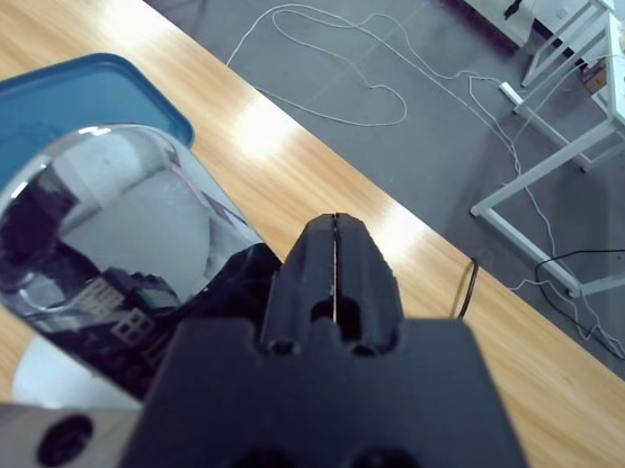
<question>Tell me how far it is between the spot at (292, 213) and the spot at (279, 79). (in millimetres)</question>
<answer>Straight line: 1443 mm.</answer>
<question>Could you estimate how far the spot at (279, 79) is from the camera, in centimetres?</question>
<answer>166.6 cm from the camera.</answer>
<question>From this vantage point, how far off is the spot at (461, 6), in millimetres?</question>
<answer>That's 3001 mm.</answer>
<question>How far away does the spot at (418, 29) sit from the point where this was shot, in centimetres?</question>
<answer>247.0 cm from the camera.</answer>
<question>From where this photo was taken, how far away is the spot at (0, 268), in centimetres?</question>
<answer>Close to 7.6 cm.</answer>
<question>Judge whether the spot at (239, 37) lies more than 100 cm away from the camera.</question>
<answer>yes</answer>
